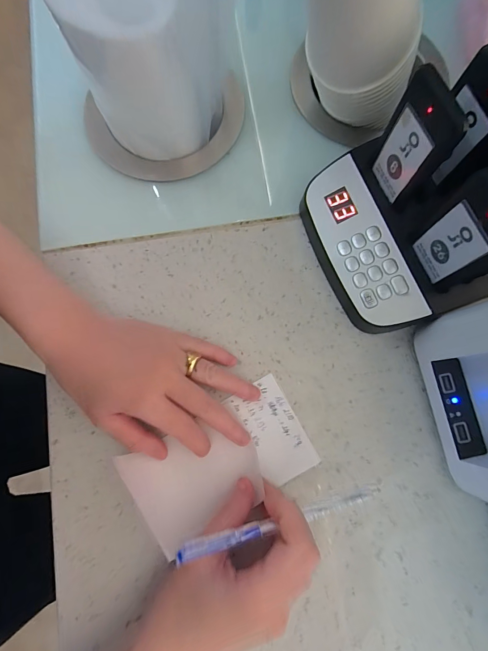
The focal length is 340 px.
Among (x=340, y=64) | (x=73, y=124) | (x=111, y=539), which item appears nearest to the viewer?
(x=340, y=64)

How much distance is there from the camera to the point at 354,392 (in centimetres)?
27.8

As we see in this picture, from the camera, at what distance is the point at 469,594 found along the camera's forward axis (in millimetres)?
253

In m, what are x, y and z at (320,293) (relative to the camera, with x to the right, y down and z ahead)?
(0.066, -0.027, 0.292)

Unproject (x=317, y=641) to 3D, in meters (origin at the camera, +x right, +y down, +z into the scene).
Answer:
(0.054, 0.231, 0.245)

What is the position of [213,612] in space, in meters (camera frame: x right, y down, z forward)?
(-0.018, 0.167, 0.196)

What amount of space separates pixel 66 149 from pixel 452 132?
0.388 metres

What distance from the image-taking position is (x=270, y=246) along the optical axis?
29.9 centimetres

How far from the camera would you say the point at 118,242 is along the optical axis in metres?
0.302

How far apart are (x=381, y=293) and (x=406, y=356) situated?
0.203 ft

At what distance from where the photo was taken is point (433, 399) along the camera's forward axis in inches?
10.73

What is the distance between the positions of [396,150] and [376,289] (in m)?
0.099

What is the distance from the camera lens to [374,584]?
0.818 ft

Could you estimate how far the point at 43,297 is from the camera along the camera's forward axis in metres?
0.242

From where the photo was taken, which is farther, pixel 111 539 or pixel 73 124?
pixel 73 124

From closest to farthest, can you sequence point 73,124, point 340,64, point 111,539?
point 340,64 → point 111,539 → point 73,124

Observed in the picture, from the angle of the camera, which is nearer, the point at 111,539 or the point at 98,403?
the point at 98,403

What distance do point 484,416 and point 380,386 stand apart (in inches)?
2.84

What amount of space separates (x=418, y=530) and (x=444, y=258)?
0.206 meters

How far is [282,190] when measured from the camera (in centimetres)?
41.1

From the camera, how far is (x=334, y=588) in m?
0.252

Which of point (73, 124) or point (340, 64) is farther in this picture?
point (73, 124)

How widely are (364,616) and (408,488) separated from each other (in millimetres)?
96
